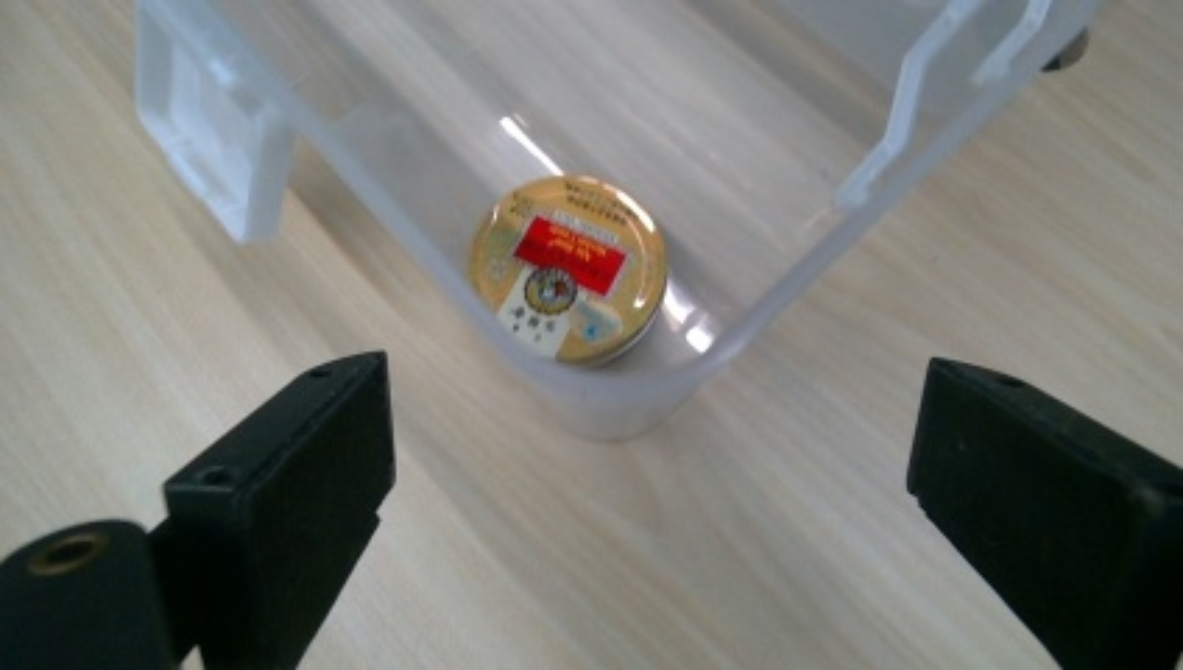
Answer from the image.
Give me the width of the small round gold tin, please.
7.0 centimeters
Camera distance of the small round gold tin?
21.7 centimeters
